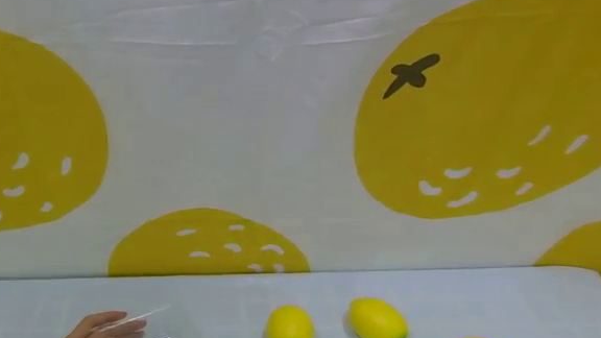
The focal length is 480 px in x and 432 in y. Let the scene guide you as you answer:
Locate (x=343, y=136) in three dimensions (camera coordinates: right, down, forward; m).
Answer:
(0.048, -0.041, 0.598)

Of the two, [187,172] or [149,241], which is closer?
[187,172]

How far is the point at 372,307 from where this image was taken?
2.112 ft

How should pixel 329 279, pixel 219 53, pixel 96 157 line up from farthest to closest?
pixel 329 279, pixel 96 157, pixel 219 53

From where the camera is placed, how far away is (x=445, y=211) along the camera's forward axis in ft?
2.308

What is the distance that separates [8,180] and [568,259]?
780 mm

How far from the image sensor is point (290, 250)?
710 mm

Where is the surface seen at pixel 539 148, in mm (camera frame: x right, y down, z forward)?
(276, -25, 659)

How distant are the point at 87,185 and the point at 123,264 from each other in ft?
0.570

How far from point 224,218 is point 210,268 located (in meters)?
0.121

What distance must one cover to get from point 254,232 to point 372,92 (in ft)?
0.854

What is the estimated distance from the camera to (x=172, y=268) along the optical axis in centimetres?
70.4

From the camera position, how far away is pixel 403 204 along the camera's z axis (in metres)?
0.682

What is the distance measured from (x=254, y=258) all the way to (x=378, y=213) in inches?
7.39

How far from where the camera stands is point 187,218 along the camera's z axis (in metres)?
0.640

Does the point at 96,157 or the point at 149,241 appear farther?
the point at 149,241

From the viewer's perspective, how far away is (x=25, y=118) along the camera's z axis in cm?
49.8

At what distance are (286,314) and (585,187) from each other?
42.6cm

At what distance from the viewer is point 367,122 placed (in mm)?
591

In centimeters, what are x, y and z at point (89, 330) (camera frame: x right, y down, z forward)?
(-23.9, 20.8, 51.2)

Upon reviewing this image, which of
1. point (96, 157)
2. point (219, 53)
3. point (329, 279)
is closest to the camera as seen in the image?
point (219, 53)

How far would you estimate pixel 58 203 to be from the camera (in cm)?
58.1

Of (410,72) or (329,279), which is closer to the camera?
(410,72)
